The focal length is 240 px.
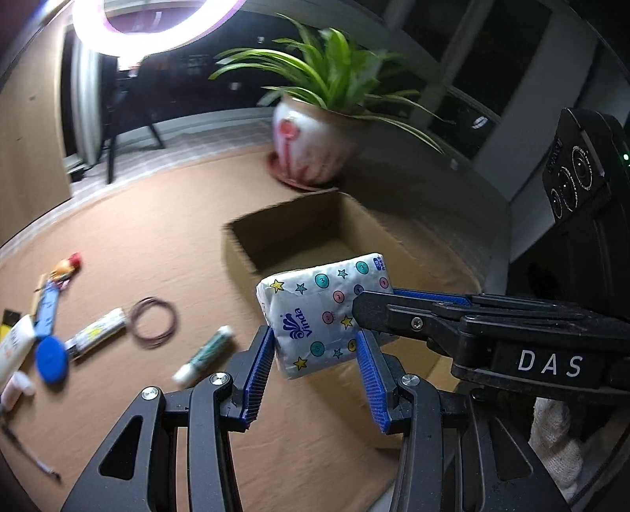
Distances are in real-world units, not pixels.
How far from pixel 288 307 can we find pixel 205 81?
60.5 cm

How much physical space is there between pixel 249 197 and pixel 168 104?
1.193 feet

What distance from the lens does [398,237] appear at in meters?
0.398

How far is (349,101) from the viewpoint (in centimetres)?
29.3

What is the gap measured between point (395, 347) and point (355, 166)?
1.376 feet

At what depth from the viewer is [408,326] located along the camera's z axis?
0.096m

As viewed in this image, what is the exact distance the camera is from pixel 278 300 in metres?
0.116

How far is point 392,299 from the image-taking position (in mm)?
109

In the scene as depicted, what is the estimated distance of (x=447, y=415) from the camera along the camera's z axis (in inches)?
2.31

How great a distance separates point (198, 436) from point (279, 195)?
36.2 cm

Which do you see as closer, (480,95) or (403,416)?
(403,416)

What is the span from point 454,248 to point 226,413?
1.676ft

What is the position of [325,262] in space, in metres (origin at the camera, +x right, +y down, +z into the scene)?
(0.011, -0.007, 0.304)

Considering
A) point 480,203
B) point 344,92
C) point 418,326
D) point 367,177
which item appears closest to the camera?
point 418,326

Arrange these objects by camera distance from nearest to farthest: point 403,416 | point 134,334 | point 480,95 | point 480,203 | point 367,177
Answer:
1. point 403,416
2. point 134,334
3. point 367,177
4. point 480,203
5. point 480,95

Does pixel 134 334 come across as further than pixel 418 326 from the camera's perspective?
Yes

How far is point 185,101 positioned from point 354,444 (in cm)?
70.1

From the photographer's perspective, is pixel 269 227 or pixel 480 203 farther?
pixel 480 203

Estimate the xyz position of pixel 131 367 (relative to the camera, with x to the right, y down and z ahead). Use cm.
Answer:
(-17.3, 9.3, 16.4)

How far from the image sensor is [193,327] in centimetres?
21.2

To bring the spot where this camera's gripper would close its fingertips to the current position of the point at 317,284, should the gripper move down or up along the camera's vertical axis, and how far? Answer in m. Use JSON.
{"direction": "up", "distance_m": 0.027}

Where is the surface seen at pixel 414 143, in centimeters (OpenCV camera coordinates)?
(43.0, -54.5, 89.9)

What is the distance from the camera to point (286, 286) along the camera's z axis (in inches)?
4.65

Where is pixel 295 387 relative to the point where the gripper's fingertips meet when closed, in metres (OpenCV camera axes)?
(-0.019, 0.078, 0.078)

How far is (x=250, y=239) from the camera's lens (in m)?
0.256

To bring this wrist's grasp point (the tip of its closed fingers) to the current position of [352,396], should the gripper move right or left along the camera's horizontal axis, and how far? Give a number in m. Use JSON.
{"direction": "right", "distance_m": 0.027}

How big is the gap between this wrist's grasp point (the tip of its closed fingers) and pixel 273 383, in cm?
11.0
